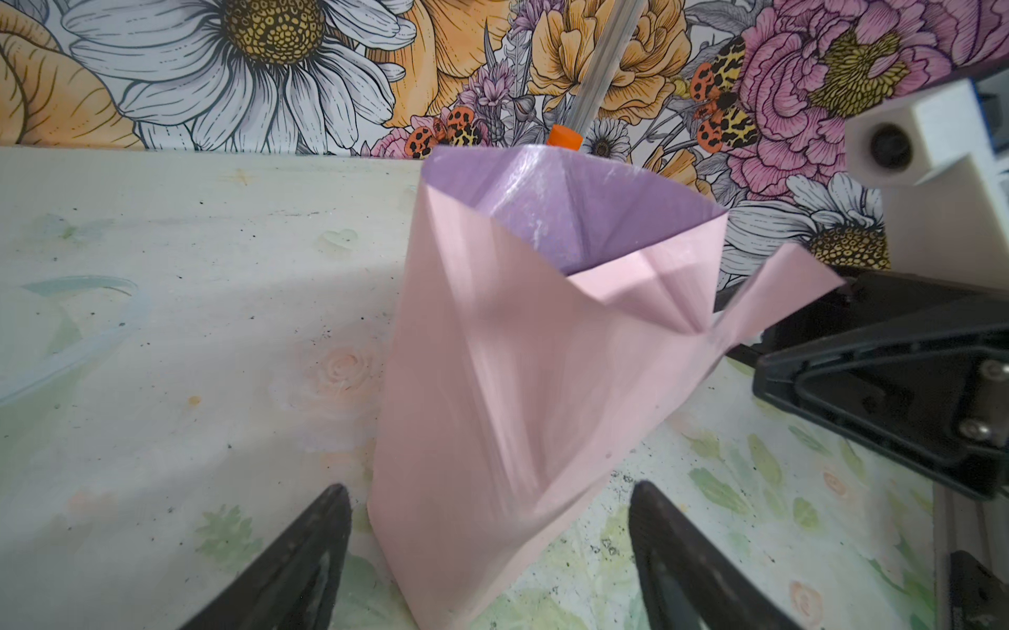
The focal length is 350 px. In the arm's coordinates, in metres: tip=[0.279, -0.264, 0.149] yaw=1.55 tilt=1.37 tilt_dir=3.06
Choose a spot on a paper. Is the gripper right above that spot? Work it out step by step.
Paper: pixel (519, 382)
Going straight down, the gripper lands: below the picture
Error right in the picture ≈ -0.001 m
Error up in the picture ≈ 0.016 m
Picture right, in the arm's axes = (cos(yaw), sin(yaw)) = (cos(1.55), sin(1.55)) = (0.021, 1.000)
Picture up, in the arm's axes = (-sin(yaw), cos(yaw)) = (-1.000, 0.021)
Move = error right * picture right + error up * picture up = -0.001 * (0.021, 1.000) + 0.016 * (-1.000, 0.021) = (-0.016, -0.001) m
New position = tip + move = (0.279, -0.264) + (-0.016, -0.001) = (0.263, -0.265) m
Length of the move = sqrt((-0.016)^2 + (-0.001)^2) = 0.016 m
Lined up (within 0.02 m)? 0.016 < 0.02, so yes
